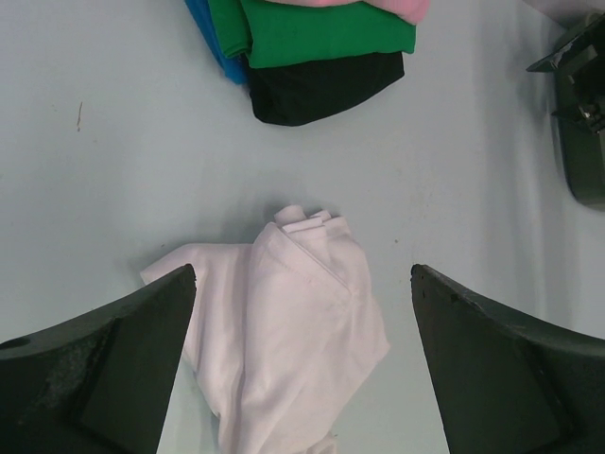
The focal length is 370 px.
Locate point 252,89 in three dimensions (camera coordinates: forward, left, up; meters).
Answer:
(0.351, 0.050, 0.134)

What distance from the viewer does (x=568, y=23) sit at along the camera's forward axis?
670 mm

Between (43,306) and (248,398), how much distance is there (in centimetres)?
16.8

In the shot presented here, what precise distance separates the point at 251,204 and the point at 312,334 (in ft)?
0.44

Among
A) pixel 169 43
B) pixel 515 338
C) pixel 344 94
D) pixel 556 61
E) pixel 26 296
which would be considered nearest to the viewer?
pixel 515 338

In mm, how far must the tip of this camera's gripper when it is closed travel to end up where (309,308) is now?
170

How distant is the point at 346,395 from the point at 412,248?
0.19 metres

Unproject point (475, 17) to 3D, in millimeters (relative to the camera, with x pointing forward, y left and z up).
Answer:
(560, -259, 325)

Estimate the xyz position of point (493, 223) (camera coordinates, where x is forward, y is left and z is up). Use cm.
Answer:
(51.8, -26.6, 0.9)

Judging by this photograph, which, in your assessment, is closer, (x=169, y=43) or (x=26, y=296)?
(x=26, y=296)

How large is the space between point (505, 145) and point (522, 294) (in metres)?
0.22

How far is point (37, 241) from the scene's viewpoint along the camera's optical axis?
10.80 inches

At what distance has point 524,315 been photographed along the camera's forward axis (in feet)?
0.30

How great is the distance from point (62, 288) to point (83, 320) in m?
0.23

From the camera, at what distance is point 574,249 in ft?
1.99

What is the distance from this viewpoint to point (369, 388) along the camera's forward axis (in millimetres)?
390

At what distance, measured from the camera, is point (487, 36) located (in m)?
0.57

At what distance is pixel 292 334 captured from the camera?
0.991 feet

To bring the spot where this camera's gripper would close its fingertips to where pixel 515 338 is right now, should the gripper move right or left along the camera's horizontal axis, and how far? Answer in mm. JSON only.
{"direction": "right", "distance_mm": 46}

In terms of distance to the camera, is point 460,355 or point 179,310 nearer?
point 460,355

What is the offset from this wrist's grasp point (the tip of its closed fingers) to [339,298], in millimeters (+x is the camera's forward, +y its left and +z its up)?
(181, -32, -44)

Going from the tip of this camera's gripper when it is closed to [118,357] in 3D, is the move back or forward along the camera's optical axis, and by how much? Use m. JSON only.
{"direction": "back", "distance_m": 0.061}

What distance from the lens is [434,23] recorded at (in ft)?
1.69

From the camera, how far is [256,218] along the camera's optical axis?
35.7 cm

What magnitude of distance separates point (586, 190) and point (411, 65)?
0.37 metres

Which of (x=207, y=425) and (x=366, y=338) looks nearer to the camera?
(x=207, y=425)

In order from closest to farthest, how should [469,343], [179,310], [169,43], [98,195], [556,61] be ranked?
[469,343]
[179,310]
[98,195]
[169,43]
[556,61]
